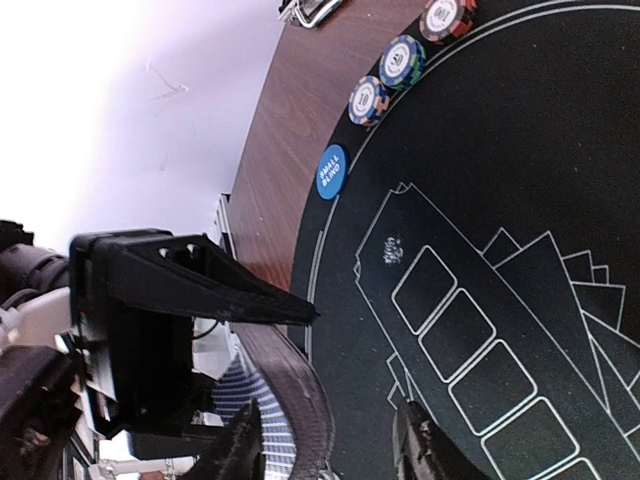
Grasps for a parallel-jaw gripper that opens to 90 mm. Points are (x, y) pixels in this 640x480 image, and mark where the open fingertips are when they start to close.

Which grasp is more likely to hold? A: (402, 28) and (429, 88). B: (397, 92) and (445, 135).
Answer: A

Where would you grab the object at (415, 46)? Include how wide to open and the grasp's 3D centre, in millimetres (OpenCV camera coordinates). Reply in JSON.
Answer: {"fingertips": [[384, 40], [419, 111]], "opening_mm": 86, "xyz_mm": [54, -119, 219]}

